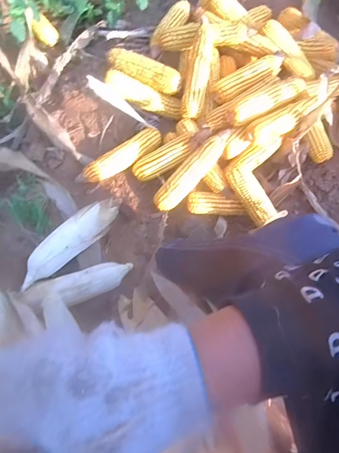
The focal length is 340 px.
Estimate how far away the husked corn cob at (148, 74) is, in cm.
82.3
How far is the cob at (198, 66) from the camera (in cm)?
80.3
